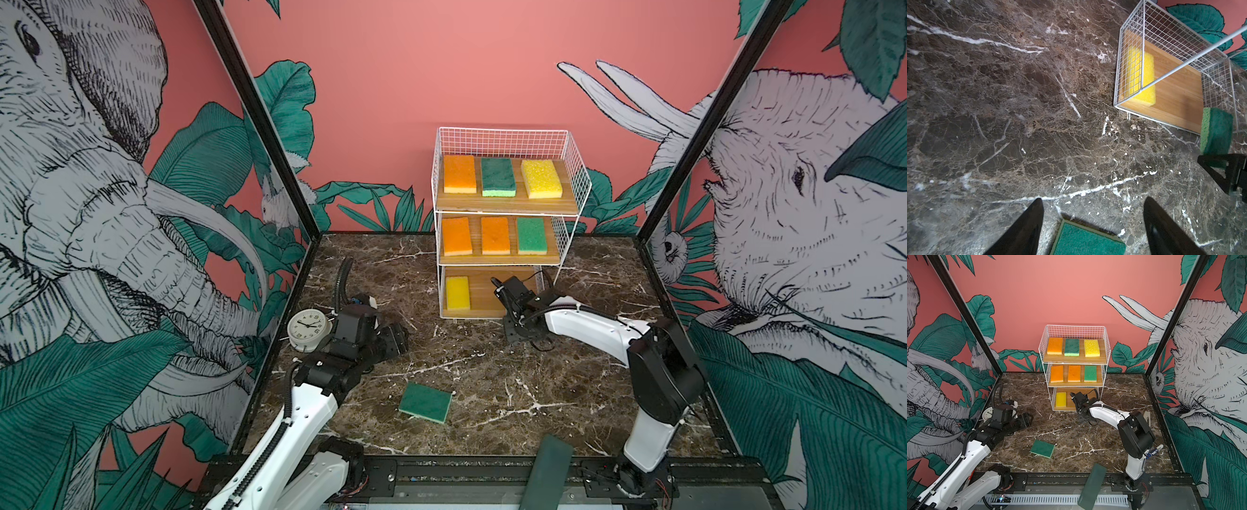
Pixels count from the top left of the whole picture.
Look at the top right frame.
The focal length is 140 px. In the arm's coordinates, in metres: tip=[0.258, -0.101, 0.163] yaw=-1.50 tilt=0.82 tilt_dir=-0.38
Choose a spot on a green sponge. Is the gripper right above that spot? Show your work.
Green sponge: at (1215, 130)
Where the gripper would land: (1052, 180)
Gap right in the picture: about 0.306 m
Gap up in the picture: about 0.087 m
Picture right, in the arm's axes = (cos(yaw), sin(yaw)) = (cos(-1.50), sin(-1.50)) = (0.071, -0.997)
Picture up, in the arm's axes = (-sin(yaw), cos(yaw)) = (0.997, 0.071)
Move = gap right * picture right + gap up * picture up = 0.306 * (0.071, -0.997) + 0.087 * (0.997, 0.071) = (0.108, -0.299) m
Target = tip + move = (0.258, -0.101) + (0.108, -0.299) = (0.366, -0.400) m
Length of the move = sqrt(0.108^2 + (-0.299)^2) = 0.318 m
Lined up (within 0.02 m)? 0.318 >= 0.02, so no
